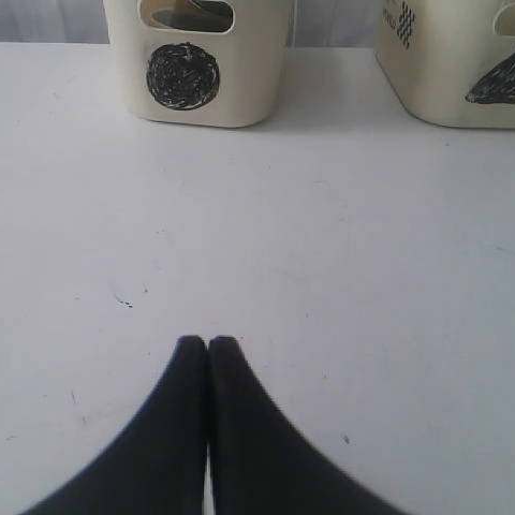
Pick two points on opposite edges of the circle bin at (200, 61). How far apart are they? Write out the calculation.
Actual span ≈ 14.8 cm
Edges: (117, 63), (281, 63)
Apparent span = 281 - 117 = 164 px
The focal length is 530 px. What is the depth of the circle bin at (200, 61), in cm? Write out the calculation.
Distance from the camera = focal length * actual span / apparent span = 530 * 14.8 / 164 = 47.8 cm
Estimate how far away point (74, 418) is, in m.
0.26
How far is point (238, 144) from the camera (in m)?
0.49
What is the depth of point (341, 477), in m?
0.07
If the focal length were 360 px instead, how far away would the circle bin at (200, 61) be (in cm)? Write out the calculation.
Distance from the camera = focal length * actual span / apparent span = 360 * 14.8 / 164 = 32.5 cm
